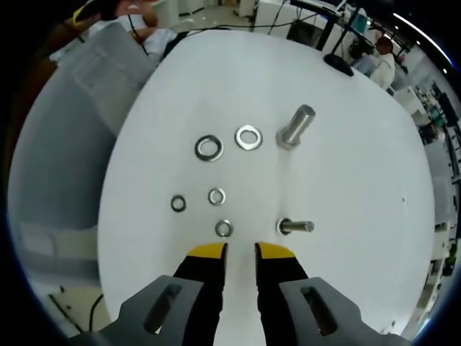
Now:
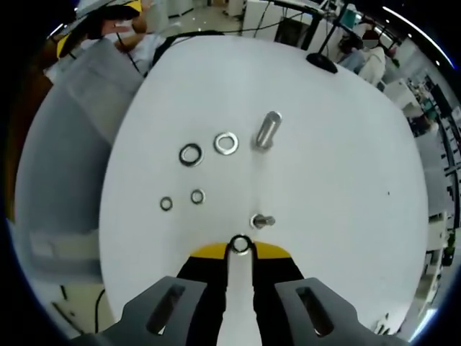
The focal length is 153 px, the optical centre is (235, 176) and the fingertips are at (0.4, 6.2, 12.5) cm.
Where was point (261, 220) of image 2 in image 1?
[290, 226]
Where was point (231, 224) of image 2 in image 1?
[255, 229]
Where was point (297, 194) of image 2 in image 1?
[325, 197]
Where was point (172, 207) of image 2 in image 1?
[186, 208]
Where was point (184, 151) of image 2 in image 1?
[201, 143]
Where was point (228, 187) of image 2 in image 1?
[252, 187]
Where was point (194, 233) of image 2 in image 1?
[211, 238]
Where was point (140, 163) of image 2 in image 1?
[149, 156]
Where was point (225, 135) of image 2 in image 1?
[248, 129]
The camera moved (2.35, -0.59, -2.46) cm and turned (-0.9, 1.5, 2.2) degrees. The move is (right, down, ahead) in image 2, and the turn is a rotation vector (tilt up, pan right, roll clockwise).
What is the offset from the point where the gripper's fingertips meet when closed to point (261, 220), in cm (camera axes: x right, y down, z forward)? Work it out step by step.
In image 1: (290, 226)
Lens distortion: too large to triangulate
Depth by eye ≈ 17.1 cm
Right of the camera ≈ 3.0 cm
Down from the camera ≈ 5.1 cm
Offset = (right, down, depth) − fingertips = (3.0, 5.1, 17.1) − (0.4, 6.2, 12.5) = (2.6, -1.1, 4.6) cm
Between the fingers? no
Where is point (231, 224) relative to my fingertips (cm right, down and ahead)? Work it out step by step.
In image 1: (255, 229)
Lens distortion: small
Corrected for the turn = (255, 229) rotated by (0.9, -1.5, -2.2) degrees = (253, 225)
Parallax in x = 253 − 231 = 22 px
Pixels from centre = 253 − 235 = 18 px
Depth = (focal length × move right − pixels from centre × move ahead) ÷ parallax = (153 × 2.35 − 18 × (-2.46)) ÷ 22 = (359.55 − (-44.28)) ÷ 22 = 403.83 ÷ 22 = 18.4 cm
Right of the camera ≈ -0.4 cm
Down from the camera ≈ 6.0 cm
Offset = (right, down, depth) − fingertips = (-0.4, 6.0, 18.4) − (0.4, 6.2, 12.5) = (-0.8, -0.2, 5.9) cm
Between the fingers? no
